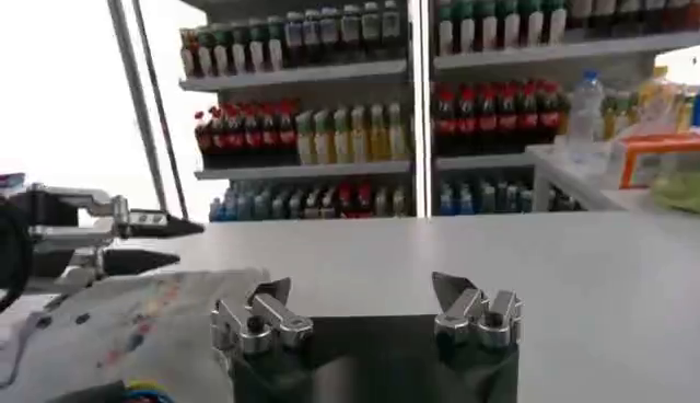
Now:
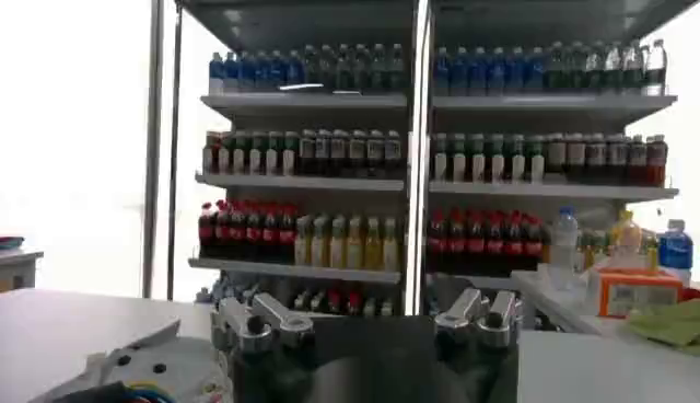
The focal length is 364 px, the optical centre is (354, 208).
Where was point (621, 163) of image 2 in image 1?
[659, 6]
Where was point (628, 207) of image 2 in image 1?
[659, 58]
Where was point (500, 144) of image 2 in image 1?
[514, 1]
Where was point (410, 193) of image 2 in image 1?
[414, 72]
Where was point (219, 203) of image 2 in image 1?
[211, 110]
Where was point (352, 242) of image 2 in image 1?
[357, 134]
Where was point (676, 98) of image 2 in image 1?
out of view
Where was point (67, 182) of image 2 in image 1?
[50, 106]
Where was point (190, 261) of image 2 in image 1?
[196, 174]
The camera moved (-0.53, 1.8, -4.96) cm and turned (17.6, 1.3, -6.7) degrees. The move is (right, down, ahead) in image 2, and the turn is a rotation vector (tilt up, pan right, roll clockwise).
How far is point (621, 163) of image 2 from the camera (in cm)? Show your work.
Match in image 1: (659, 6)
Lens distortion: small
With the camera's turn undone = (659, 6) rotated by (-17.6, -1.3, 6.7) degrees = (630, 167)
Parallax in x = 630 - 621 = 9 px, too small to triangulate
Depth ≈ 134.6 cm
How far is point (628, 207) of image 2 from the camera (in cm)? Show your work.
Match in image 1: (659, 58)
Lens distortion: small
With the camera's turn undone = (659, 58) rotated by (-17.6, -1.3, 6.7) degrees = (636, 211)
Parallax in x = 636 - 628 = 8 px, too small to triangulate
Depth ≈ 161.1 cm
